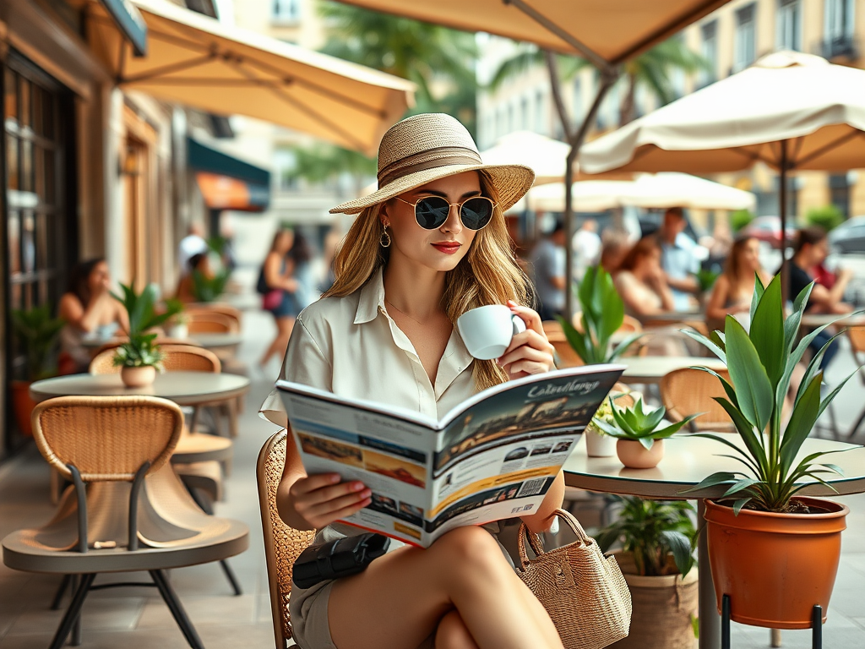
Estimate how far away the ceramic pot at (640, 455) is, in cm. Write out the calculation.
Opposite edges: (616, 453), (663, 453)
Physical size: about 12.5 cm
Size in the image = 663 - 616 = 47 px
Focal length: about 1010 px
Depth = focal length * physical size / size in the image = 1010 * 12.5 / 47 = 268.6 cm
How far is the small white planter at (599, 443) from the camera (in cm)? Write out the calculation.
Opposite edges: (585, 443), (616, 443)
Physical size: about 8.8 cm
Size in the image = 616 - 585 = 31 px
Depth = focal length * physical size / size in the image = 1010 * 8.8 / 31 = 286.7 cm
